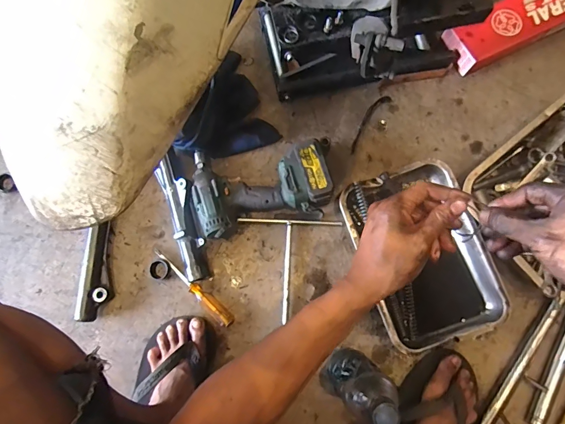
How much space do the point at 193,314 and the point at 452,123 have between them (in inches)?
24.85

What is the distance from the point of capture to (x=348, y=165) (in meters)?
0.713

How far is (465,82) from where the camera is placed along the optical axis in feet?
2.487

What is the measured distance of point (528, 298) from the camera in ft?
2.147

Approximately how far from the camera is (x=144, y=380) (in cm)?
57.5

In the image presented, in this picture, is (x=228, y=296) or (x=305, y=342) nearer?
(x=305, y=342)

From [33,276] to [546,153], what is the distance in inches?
38.82

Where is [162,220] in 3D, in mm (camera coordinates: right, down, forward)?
(-231, 16, 689)

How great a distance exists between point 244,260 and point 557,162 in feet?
2.020

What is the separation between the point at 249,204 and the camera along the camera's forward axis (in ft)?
2.147

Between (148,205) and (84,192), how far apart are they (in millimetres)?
579

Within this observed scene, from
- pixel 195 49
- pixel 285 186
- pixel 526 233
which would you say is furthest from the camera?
pixel 285 186

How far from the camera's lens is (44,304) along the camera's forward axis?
2.181 ft

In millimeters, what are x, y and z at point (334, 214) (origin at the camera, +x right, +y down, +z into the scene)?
(98, 5, 682)

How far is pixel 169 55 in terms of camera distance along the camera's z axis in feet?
0.423

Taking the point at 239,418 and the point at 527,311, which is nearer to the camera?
the point at 239,418

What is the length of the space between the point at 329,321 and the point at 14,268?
25.59 inches

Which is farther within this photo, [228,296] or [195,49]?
[228,296]

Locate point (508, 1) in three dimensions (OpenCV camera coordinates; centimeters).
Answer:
(46.9, -43.7, 75.6)

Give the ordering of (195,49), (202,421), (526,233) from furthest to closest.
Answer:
(202,421) > (526,233) > (195,49)

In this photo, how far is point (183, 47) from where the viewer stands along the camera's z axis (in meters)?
0.131

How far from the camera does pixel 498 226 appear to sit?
0.314 m

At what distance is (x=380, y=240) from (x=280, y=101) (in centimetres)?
48.0
